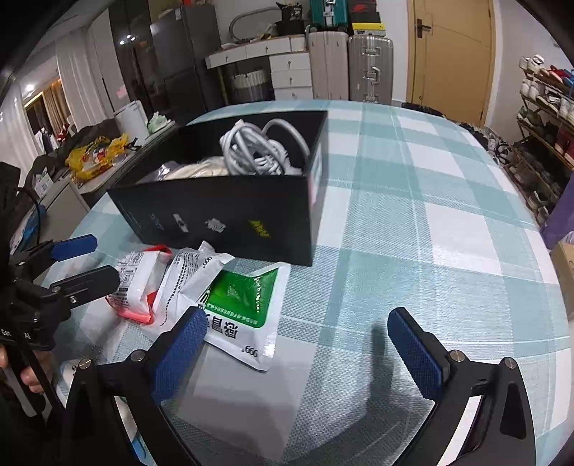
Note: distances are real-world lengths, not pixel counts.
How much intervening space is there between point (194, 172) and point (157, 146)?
0.071 m

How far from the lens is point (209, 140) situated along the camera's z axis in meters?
0.211

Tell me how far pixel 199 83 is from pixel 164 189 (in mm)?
2289

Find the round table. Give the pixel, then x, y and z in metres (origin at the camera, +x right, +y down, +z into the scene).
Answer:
(430, 214), at (0.126, -0.032, 0.180)

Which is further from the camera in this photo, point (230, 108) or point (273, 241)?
point (230, 108)

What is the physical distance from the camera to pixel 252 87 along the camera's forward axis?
1555 millimetres

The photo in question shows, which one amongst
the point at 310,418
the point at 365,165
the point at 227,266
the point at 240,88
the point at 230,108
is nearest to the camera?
the point at 310,418

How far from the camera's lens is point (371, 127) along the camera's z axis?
319 millimetres

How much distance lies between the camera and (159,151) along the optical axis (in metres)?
0.183

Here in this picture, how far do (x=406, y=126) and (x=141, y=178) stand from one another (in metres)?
0.418

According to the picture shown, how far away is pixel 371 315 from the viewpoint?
130 mm

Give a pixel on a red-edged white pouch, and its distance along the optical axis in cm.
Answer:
[134,286], 12.7 cm

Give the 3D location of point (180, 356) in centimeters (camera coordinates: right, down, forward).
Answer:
(-5.0, 4.6, 7.6)

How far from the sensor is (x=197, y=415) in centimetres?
9.3

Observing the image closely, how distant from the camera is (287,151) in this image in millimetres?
204

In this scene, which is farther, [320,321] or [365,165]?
[365,165]

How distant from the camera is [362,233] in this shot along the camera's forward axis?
6.80 inches

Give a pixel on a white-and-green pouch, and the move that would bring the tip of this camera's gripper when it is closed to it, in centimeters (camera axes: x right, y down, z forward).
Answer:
(244, 308), offset (-3.3, -0.1, -0.5)

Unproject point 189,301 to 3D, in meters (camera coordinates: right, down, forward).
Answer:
(-0.069, 0.034, 0.125)

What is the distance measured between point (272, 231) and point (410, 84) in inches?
93.59
